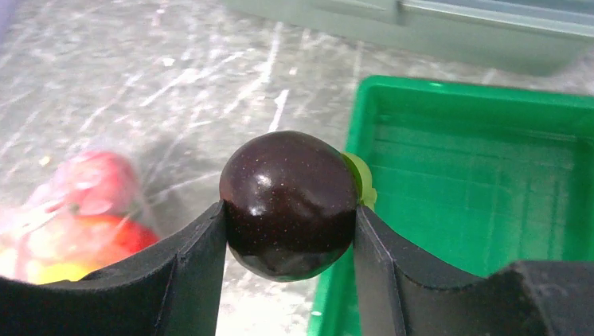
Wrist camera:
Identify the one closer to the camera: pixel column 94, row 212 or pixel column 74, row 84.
pixel column 94, row 212

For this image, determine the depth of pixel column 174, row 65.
47.3 cm

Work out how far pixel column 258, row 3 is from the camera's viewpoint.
40.7 cm

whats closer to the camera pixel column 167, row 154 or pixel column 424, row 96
pixel column 424, row 96

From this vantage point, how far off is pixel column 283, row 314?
37.1 cm

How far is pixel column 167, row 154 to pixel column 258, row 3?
21.7 cm

